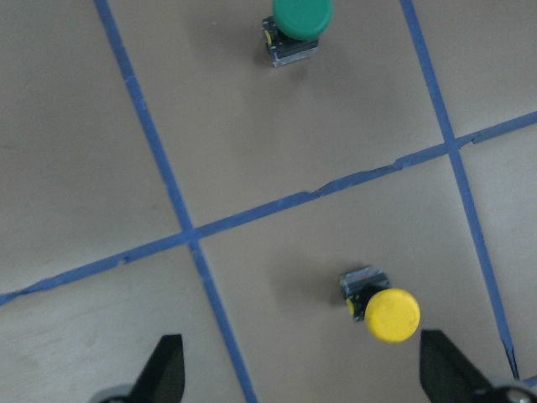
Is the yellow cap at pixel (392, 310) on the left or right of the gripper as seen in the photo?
Right.
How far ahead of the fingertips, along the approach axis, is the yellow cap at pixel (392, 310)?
About 10.2 cm.
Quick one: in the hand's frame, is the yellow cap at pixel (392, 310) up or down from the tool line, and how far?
Down 2.5 cm.
